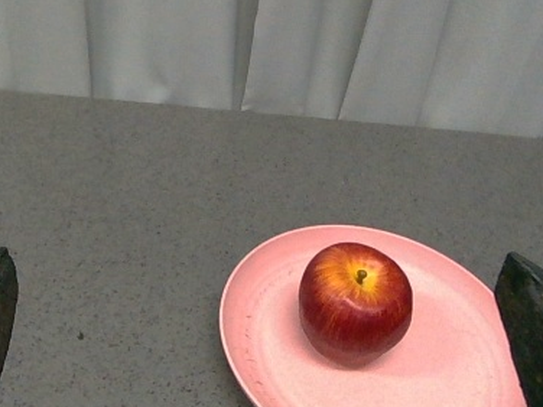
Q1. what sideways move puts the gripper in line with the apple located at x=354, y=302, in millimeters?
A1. Around 95 millimeters right.

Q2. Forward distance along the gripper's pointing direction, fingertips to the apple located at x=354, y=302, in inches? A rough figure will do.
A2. The apple located at x=354, y=302: 8 inches.

